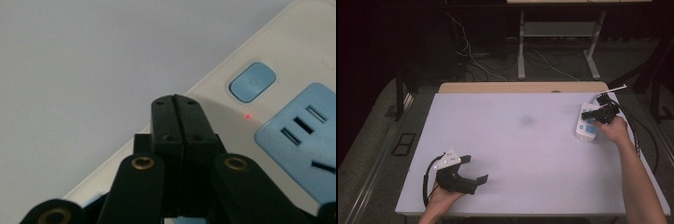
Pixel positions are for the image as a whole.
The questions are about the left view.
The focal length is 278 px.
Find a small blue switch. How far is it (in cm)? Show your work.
Pixel: (252, 80)
Edges: (236, 97), (267, 66)
Apparent span = √((267 - 236)² + (97 - 66)²) = 44 px
Real span ≈ 1.9 cm
Depth = focal length · real span / apparent span = 278 · 1.9 / 44 = 12.0 cm
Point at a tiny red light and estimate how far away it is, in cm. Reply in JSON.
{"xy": [247, 116], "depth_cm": 10.8}
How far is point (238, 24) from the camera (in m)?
0.153
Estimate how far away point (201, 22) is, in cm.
16.0
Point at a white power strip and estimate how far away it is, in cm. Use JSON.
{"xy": [321, 73], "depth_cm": 10.6}
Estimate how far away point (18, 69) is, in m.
0.183
